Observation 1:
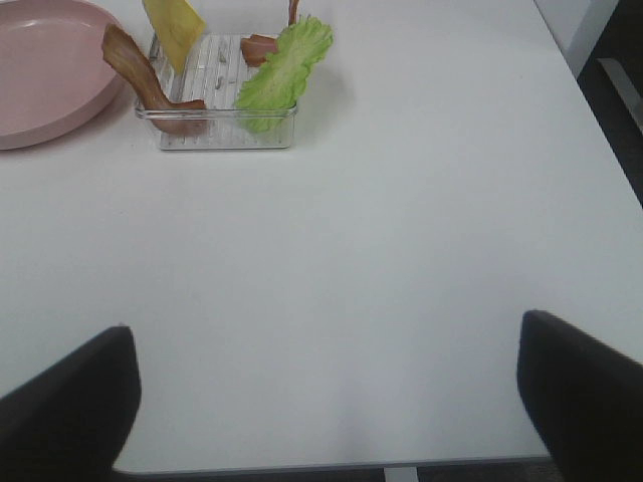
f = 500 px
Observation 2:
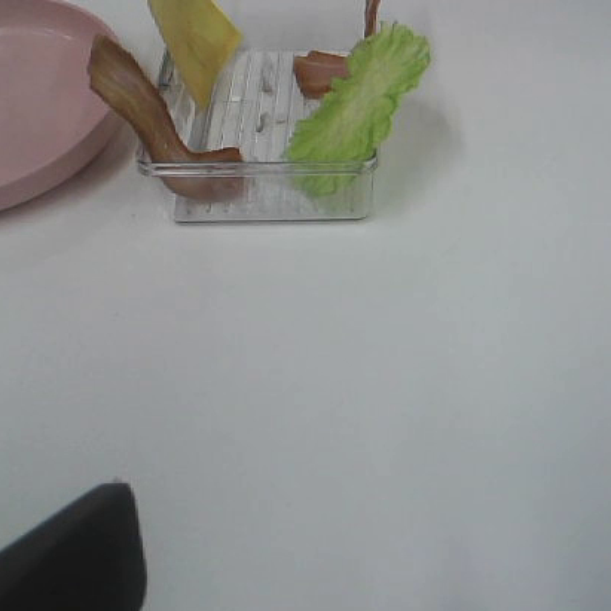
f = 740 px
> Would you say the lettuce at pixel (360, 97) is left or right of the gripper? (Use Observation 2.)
left
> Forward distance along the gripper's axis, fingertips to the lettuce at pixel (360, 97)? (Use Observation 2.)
35.7 cm
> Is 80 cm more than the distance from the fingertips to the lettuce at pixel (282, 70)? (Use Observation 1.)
yes
